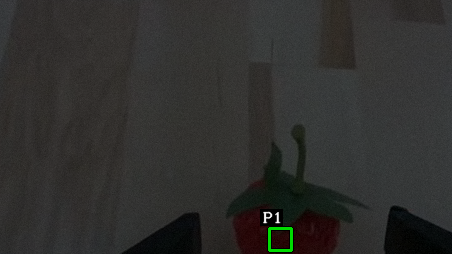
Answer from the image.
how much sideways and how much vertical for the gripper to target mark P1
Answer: Left 0.3 cm, down 0.1 cm
